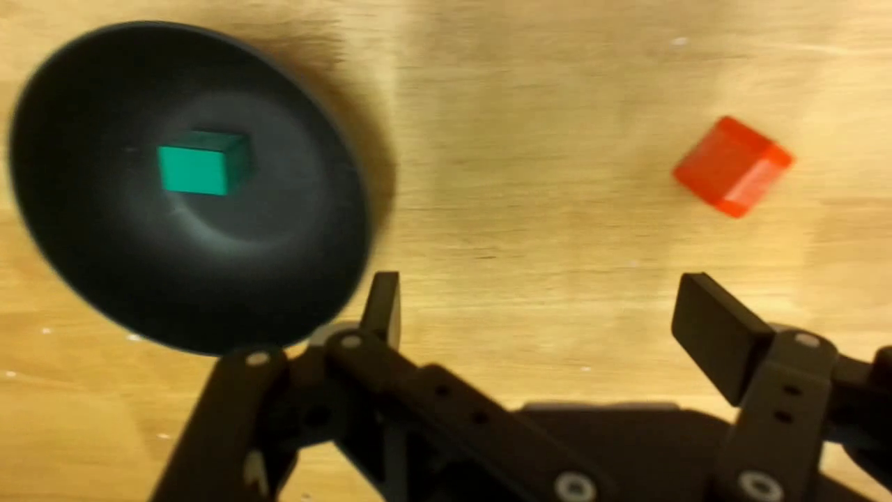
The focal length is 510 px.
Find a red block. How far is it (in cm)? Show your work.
Pixel: (732, 166)
Endpoints: (702, 139), (763, 194)
Apparent span = sqrt((763 - 702)**2 + (194 - 139)**2) = 82 px
Actual span ~ 4.3 cm
Depth = focal length * actual span / apparent span = 510 * 4.3 / 82 = 26.7 cm
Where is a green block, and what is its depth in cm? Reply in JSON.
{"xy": [205, 159], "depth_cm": 25.9}
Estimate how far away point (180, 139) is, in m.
0.275
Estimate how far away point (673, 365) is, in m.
0.360
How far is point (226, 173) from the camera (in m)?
0.265
